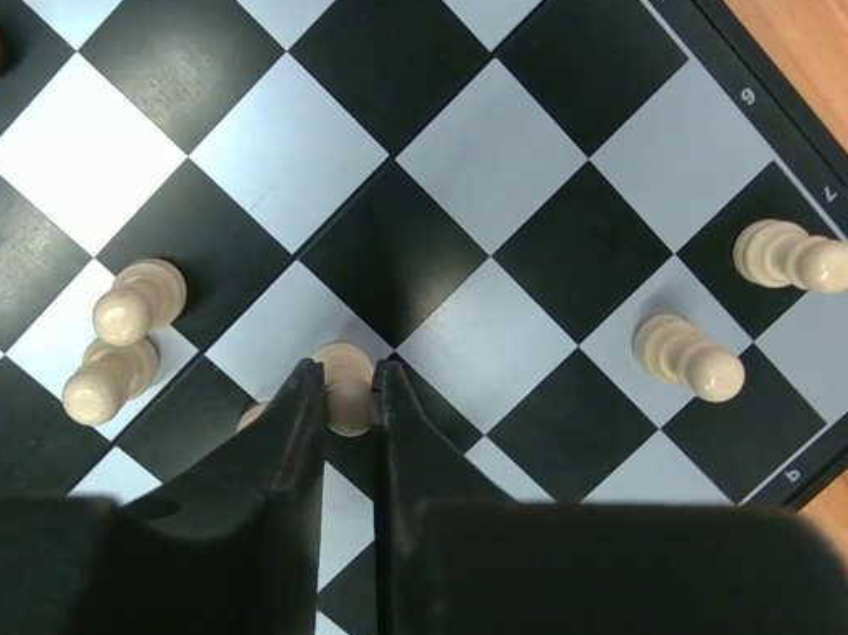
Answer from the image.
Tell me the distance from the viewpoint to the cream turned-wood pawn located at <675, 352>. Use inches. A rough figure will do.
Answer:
Around 6 in.
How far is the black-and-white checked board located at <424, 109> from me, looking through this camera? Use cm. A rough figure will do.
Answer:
Around 16 cm.
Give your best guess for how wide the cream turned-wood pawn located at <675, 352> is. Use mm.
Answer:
Around 12 mm.
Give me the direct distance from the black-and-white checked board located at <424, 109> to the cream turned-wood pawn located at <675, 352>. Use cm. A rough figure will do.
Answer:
Around 8 cm.
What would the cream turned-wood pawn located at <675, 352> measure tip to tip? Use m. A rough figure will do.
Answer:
Around 0.03 m.
